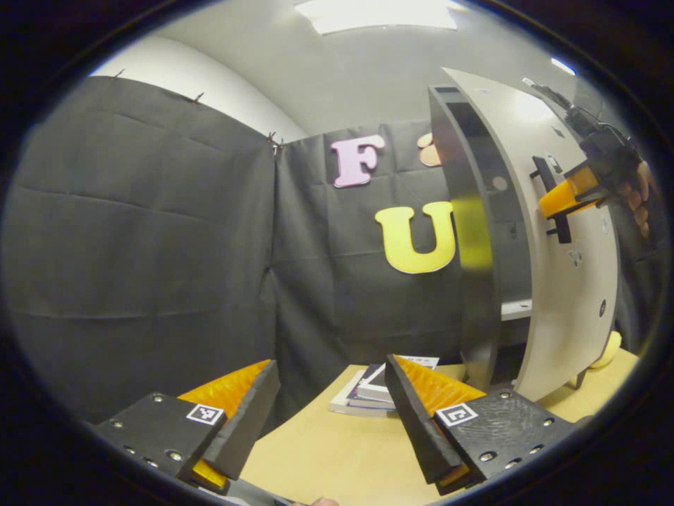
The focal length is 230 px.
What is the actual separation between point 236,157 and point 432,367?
1.302 metres

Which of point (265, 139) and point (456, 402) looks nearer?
point (456, 402)

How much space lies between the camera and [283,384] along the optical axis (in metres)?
1.009

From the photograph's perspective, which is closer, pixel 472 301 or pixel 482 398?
pixel 482 398

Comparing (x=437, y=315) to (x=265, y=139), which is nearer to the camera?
(x=437, y=315)

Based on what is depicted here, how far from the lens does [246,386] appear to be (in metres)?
0.096

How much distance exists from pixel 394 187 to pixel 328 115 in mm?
2056

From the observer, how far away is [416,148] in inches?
39.39

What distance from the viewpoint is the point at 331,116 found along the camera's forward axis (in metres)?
2.300

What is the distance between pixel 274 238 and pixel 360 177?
0.553 meters

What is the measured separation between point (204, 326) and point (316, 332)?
0.526 meters

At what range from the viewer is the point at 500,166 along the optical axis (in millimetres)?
613

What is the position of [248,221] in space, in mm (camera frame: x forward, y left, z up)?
(971, 410, 169)

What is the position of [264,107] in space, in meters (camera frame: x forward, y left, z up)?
(1.756, 0.731, 1.705)

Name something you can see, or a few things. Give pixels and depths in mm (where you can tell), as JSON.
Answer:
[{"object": "door", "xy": [568, 281]}, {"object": "pale wooden counter", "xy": [334, 456]}, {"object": "dark cabinet", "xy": [479, 232], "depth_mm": 416}, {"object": "handle", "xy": [564, 230]}, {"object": "pale shelf", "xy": [515, 308], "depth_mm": 349}]

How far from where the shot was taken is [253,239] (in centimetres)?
98.8

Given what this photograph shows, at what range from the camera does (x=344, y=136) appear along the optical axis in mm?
1141

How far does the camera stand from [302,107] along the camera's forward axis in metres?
2.092
